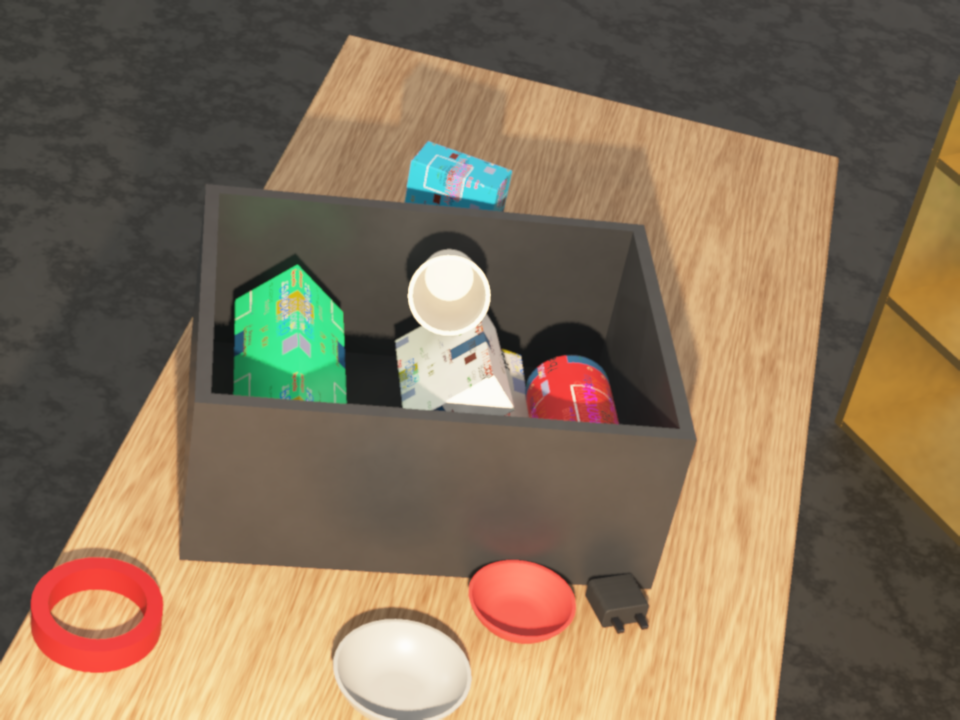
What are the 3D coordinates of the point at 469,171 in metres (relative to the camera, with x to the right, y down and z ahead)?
(-0.010, -0.175, 1.848)

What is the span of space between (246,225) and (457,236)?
0.190 meters

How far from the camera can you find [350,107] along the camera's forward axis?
2.229 m

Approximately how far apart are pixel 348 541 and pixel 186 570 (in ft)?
0.440

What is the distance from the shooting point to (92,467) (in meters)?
2.669

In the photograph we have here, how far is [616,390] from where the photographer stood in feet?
6.013

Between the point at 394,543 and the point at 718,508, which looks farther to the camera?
the point at 718,508

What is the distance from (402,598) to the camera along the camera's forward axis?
1643 millimetres

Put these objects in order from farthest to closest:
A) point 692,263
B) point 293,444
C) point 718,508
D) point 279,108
point 279,108
point 692,263
point 718,508
point 293,444

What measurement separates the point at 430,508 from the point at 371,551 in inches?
2.63

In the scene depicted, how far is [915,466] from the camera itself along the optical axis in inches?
115.73

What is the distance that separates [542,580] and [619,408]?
22.2 centimetres

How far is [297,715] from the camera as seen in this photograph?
152.7cm

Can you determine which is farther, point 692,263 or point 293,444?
point 692,263

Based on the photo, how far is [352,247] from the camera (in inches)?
71.05

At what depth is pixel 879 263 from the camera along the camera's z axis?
3379mm

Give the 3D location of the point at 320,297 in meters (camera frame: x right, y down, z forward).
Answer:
(-0.141, -0.055, 1.763)
